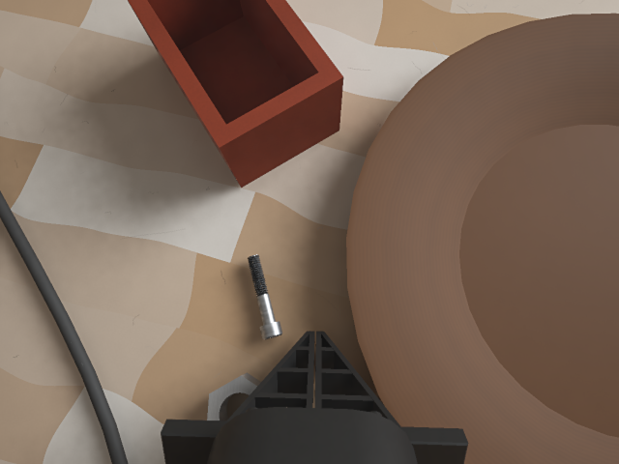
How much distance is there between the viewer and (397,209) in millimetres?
181

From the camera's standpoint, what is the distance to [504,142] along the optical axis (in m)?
0.20

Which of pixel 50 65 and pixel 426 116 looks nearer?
pixel 426 116

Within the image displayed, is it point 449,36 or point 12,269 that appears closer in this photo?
point 12,269

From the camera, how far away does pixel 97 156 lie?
0.21 metres

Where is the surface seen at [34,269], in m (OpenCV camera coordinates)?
(-0.130, 0.018, 0.188)

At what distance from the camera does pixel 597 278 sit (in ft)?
0.59

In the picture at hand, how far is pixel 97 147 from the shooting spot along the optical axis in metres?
0.21

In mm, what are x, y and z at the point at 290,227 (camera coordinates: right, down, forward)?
(-9, -2, 195)

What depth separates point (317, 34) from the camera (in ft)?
0.73

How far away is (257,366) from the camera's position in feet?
0.59

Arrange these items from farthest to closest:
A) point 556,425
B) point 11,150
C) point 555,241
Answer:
point 11,150
point 555,241
point 556,425

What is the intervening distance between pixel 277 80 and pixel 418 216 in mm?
104

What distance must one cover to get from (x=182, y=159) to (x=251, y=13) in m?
0.08

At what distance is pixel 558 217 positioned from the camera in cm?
18.7

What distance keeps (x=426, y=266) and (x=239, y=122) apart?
0.333 feet

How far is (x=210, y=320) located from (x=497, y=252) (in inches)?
5.38
